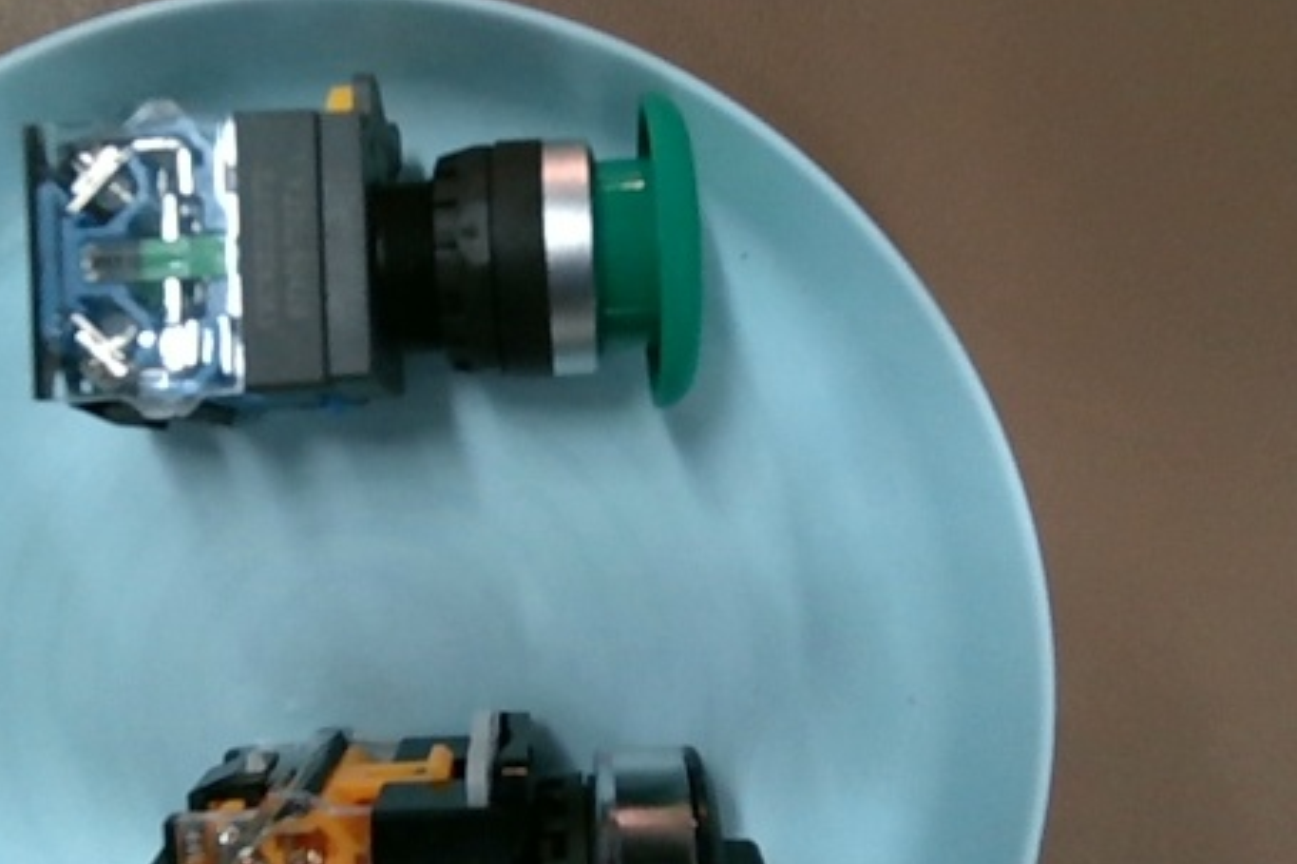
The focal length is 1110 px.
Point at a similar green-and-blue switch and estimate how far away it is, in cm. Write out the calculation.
Position in the image: (340, 266)
Endpoints: (33, 259), (699, 233)
Size in pixels = √((699 − 33)² + (259 − 233)²) = 667 px
True size ≈ 7.6 cm
Distance from the camera = focal length × true size / size in pixels = 1110 × 7.6 / 667 = 12.6 cm
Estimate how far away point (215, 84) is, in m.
0.144
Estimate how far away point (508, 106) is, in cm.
14.6
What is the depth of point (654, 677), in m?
0.157
